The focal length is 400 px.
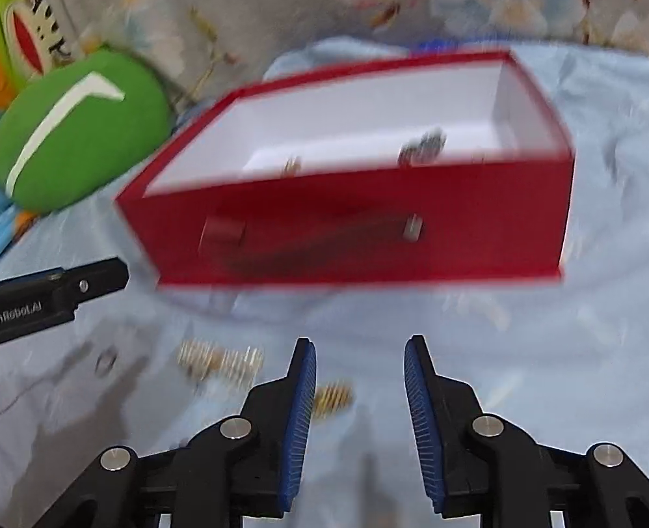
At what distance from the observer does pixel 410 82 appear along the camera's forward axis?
39.9 cm

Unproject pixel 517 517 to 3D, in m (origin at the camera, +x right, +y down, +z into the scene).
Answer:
(0.030, 0.041, 0.049)

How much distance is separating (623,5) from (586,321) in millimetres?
475

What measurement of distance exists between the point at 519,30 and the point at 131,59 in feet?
2.189

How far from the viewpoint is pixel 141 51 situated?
0.604 metres

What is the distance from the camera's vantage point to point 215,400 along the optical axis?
0.776 ft

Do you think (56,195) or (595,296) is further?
(56,195)

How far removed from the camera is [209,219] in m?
0.269

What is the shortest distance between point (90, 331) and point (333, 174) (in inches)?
10.38

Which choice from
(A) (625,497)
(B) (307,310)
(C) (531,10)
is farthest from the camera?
(C) (531,10)

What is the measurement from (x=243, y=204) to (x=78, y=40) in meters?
0.708

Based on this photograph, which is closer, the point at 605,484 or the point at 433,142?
the point at 605,484

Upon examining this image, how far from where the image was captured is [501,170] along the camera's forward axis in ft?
0.639

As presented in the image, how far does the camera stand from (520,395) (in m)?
0.184

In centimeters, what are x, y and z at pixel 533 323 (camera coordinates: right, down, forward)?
(12.3, 3.7, 21.5)

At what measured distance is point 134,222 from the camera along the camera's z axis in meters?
0.297

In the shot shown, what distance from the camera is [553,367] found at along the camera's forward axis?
189 mm
